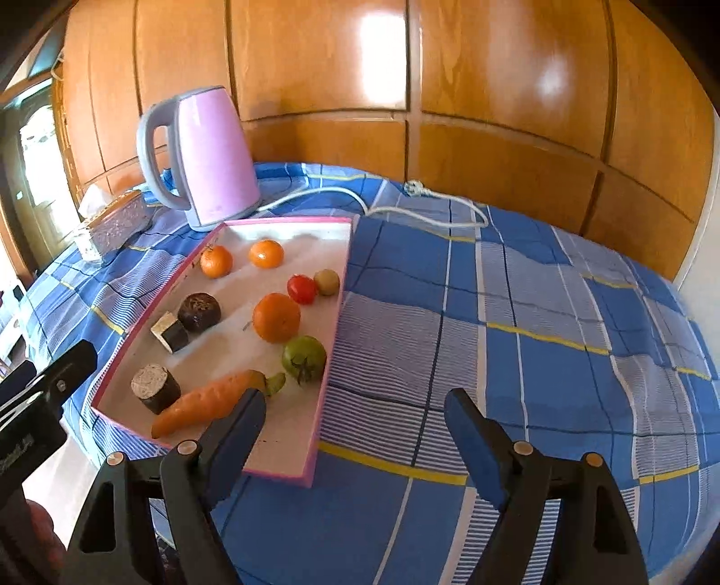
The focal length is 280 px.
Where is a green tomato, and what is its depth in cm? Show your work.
Location: (304, 358)
Opposite edges: (299, 383), (308, 335)
Size in pixels = √((308 − 299)² + (383 − 335)²) = 49 px
Physical size ≈ 3.4 cm
Depth = focal length × physical size ÷ size in pixels = 280 × 3.4 ÷ 49 = 19.4 cm
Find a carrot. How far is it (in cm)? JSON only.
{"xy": [203, 403], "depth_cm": 15.8}
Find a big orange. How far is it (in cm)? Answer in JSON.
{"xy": [276, 317], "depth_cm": 21.1}
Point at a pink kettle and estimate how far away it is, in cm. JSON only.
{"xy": [212, 158], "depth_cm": 33.0}
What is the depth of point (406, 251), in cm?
33.3
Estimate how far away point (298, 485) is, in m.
0.140
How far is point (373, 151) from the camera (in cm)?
46.3
